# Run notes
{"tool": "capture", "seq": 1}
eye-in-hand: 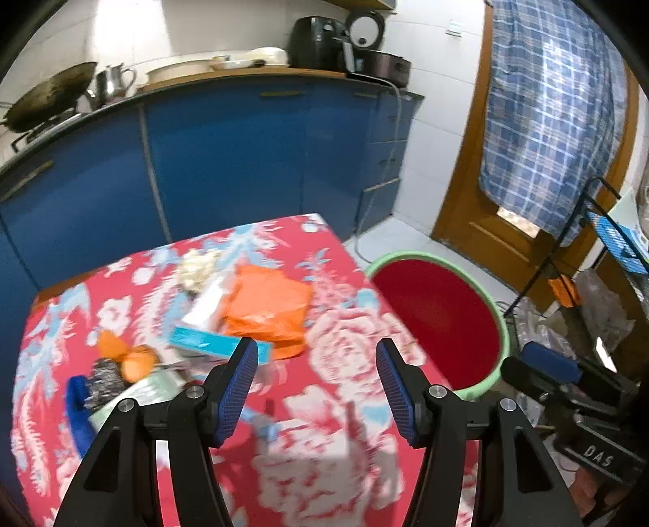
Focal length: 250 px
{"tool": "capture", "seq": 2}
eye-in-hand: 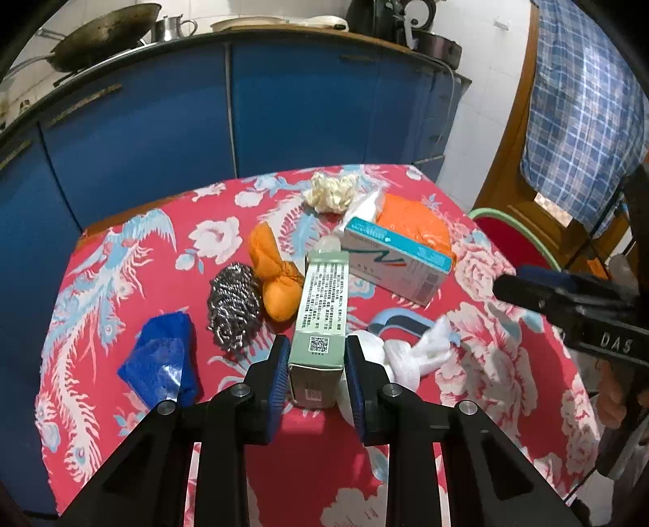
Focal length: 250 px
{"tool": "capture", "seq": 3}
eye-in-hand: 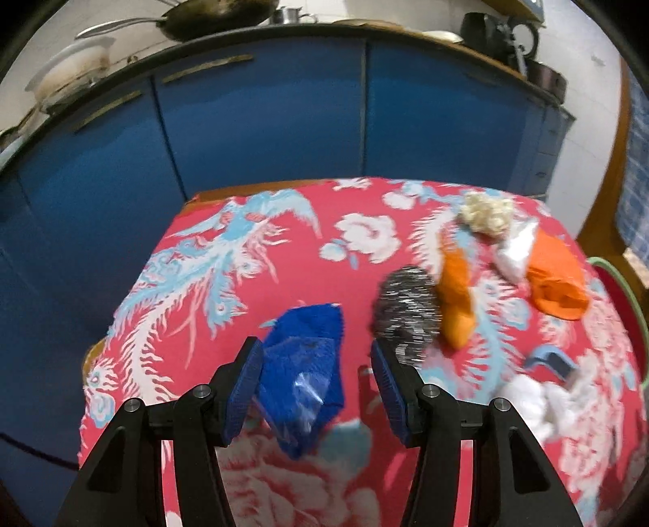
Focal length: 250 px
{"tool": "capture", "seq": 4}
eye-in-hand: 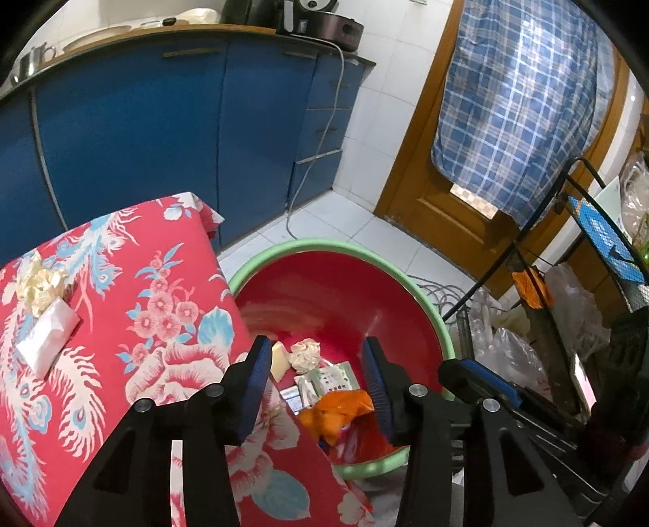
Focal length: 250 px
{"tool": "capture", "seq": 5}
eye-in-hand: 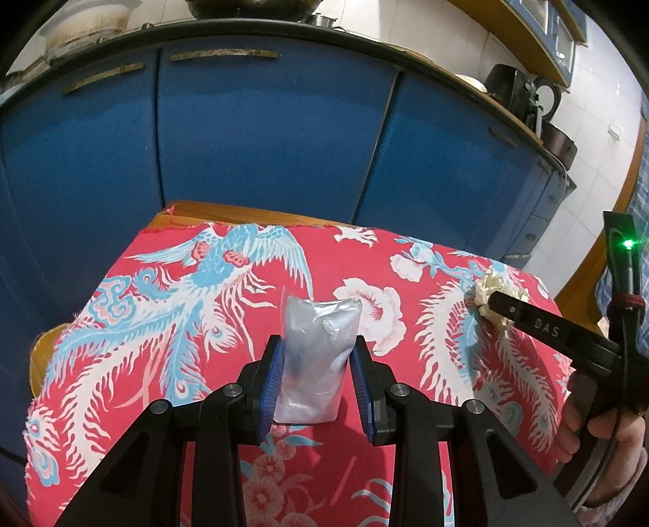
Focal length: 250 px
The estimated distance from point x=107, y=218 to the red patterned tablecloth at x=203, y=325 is 36.5cm.
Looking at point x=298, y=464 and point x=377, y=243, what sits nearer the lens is point x=298, y=464.
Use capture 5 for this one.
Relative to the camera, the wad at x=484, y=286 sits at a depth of 21.0cm.
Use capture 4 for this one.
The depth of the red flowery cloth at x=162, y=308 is 17.3cm.
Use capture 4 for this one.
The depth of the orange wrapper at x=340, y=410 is 31.3cm.
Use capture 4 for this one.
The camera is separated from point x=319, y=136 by 97.3cm.
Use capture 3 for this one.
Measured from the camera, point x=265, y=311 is 18.3cm away.
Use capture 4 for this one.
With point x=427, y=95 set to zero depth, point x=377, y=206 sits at 48.8cm.
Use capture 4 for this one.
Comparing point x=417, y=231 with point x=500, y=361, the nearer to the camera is point x=500, y=361.
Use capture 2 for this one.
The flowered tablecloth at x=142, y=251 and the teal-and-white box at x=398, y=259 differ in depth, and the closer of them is the teal-and-white box.
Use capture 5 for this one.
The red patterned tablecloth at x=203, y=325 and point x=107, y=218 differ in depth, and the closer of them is the red patterned tablecloth at x=203, y=325.
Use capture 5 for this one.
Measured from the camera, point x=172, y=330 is 15.1cm away.
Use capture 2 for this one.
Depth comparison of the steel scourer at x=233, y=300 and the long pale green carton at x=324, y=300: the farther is the steel scourer.
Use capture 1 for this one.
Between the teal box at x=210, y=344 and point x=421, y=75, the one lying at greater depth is point x=421, y=75.
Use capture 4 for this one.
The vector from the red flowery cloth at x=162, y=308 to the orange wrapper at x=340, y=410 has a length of 26.3cm.
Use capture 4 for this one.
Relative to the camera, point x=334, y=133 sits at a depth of 104.9cm.
